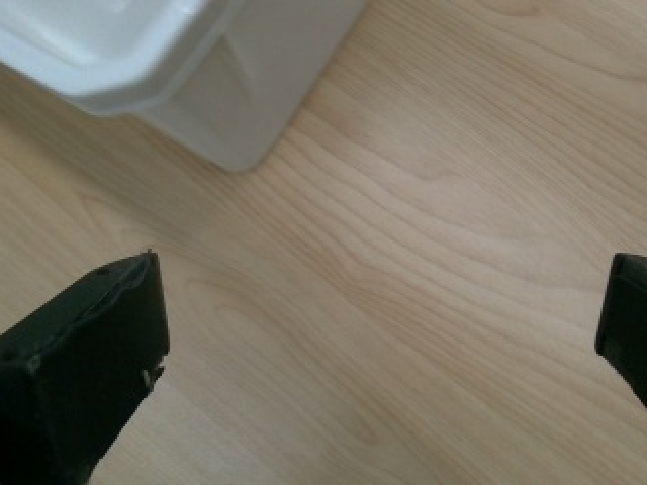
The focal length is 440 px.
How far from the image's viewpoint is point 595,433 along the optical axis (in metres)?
0.202

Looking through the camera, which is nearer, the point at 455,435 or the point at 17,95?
the point at 455,435

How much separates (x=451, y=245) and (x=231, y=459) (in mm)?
153

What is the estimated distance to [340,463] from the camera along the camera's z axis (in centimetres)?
21.5

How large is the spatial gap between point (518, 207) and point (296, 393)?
5.70 inches

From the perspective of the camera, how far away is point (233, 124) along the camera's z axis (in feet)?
0.592

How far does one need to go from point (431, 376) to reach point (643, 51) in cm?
19.7

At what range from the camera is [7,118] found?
0.251 meters

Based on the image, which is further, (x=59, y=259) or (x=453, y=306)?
(x=59, y=259)

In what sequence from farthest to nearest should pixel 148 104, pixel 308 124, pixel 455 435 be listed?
pixel 308 124, pixel 455 435, pixel 148 104

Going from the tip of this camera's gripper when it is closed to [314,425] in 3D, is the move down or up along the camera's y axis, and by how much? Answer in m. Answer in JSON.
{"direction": "down", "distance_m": 0.084}

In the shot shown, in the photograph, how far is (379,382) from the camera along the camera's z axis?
0.216 meters

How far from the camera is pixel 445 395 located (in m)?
0.211

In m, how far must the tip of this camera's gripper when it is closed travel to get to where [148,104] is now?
0.076

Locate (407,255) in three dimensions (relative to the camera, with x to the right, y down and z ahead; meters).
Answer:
(0.042, 0.007, 0.219)

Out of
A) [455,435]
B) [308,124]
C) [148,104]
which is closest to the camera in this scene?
[148,104]

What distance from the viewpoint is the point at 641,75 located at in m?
0.214

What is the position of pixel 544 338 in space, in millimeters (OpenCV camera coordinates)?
(108, 47, 208)

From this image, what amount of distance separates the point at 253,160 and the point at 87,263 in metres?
0.106

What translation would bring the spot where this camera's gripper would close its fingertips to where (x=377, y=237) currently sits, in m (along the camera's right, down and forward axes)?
(0.013, -0.009, 0.110)

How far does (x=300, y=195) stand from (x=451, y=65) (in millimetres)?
104

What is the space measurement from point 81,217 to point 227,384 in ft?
0.391

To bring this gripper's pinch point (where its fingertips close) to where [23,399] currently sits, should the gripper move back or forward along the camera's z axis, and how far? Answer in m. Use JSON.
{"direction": "back", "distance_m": 0.055}

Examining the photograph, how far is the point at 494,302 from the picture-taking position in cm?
21.2

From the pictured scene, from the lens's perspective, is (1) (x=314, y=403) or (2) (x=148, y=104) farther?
(1) (x=314, y=403)

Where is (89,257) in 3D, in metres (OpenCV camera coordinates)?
(-0.124, 0.008, 0.239)

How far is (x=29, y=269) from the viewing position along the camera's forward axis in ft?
0.796
